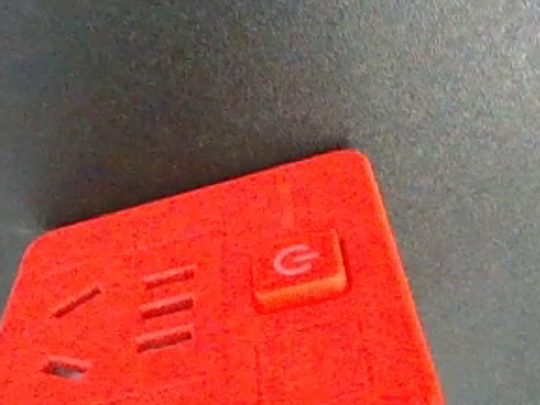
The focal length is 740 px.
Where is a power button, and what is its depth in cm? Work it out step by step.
Position in the image: (299, 269)
Endpoints: (254, 281), (342, 259)
Apparent size = √((342 - 254)² + (281 - 259)²) = 91 px
Physical size ≈ 1.1 cm
Depth = focal length · physical size / apparent size = 740 · 1.1 / 91 = 8.9 cm
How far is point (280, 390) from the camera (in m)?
0.082
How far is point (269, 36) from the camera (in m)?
0.106
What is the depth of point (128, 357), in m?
0.093
